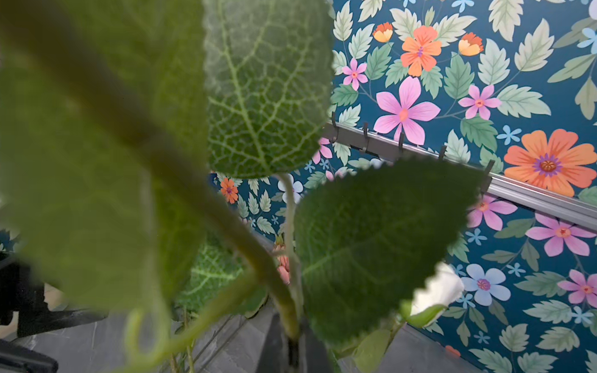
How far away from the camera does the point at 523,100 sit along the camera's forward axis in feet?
1.518

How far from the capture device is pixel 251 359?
0.608m

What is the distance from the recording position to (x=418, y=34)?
51.3 cm

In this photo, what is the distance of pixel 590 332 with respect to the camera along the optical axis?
1.754 ft

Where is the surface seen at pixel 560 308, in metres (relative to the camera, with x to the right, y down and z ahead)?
(0.468, 0.203, 0.548)

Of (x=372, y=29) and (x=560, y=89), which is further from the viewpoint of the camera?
(x=372, y=29)

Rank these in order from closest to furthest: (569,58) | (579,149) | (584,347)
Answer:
(569,58) → (579,149) → (584,347)

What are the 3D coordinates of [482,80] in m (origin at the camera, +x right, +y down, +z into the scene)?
(0.308, -0.168, 0.485)

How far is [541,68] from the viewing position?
0.439m

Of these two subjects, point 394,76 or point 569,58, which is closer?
point 569,58

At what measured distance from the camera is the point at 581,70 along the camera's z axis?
0.418 meters

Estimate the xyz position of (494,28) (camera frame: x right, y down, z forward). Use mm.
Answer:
(311, -237, 455)

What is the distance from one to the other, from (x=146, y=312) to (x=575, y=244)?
661 millimetres

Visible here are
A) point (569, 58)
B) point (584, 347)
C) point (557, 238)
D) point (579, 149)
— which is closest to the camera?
point (569, 58)

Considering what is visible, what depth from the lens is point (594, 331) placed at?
0.530 metres

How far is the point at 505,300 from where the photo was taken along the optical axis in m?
0.596

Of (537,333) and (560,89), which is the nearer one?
(560,89)

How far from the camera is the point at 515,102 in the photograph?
0.470 m

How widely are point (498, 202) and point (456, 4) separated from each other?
0.332 m

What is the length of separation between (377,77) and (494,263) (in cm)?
41.0

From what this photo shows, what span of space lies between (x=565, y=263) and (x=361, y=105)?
441 millimetres

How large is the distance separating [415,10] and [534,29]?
178 mm

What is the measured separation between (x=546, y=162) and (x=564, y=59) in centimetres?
14.8
